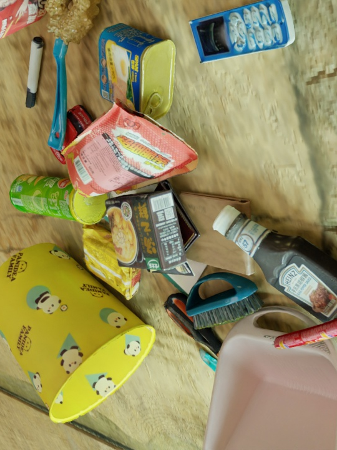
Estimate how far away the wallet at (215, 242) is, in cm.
77.0
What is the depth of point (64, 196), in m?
0.93
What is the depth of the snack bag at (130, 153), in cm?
76.0
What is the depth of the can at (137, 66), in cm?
71.5
